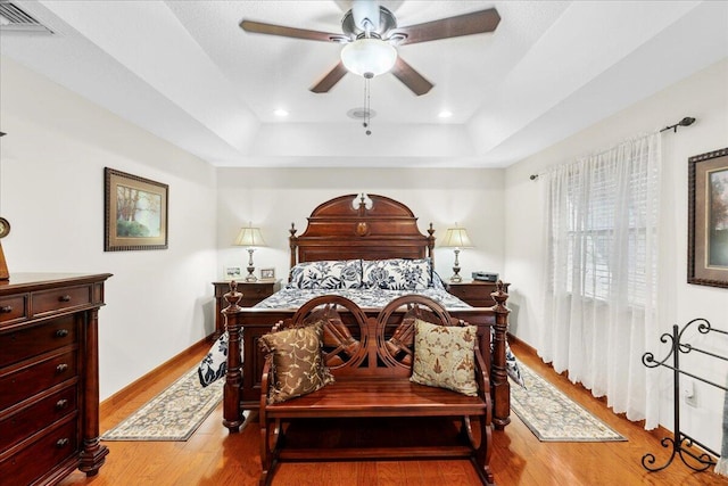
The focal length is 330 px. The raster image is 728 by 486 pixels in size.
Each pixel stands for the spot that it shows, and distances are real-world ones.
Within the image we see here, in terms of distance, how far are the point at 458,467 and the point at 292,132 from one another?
3593 mm

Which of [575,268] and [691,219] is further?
[575,268]

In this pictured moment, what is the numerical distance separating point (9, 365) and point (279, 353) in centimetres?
121

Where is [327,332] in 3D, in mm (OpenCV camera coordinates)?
(-258, 627, 2326)

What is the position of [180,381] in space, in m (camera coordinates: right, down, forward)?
(-1.74, 1.31, 3.16)

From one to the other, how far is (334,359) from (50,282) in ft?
5.26

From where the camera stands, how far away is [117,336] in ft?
9.20

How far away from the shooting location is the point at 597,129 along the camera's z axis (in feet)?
9.62

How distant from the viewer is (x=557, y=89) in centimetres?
248

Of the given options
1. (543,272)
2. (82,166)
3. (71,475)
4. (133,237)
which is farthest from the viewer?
(543,272)

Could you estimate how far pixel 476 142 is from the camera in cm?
393

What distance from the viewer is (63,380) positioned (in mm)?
1784

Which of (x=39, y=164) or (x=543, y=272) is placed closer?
(x=39, y=164)

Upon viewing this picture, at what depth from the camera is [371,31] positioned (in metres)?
1.86

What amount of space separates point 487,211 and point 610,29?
2.96 metres

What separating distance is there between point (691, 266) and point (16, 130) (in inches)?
168

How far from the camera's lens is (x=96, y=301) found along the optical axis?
6.23ft

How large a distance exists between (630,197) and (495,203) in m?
2.22

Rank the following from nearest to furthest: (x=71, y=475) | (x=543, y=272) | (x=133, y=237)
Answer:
1. (x=71, y=475)
2. (x=133, y=237)
3. (x=543, y=272)

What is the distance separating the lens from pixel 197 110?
9.48ft

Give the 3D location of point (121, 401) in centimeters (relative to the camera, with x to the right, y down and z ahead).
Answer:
(-202, 132, 278)

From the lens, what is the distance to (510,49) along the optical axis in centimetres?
239

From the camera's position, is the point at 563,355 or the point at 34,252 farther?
the point at 563,355
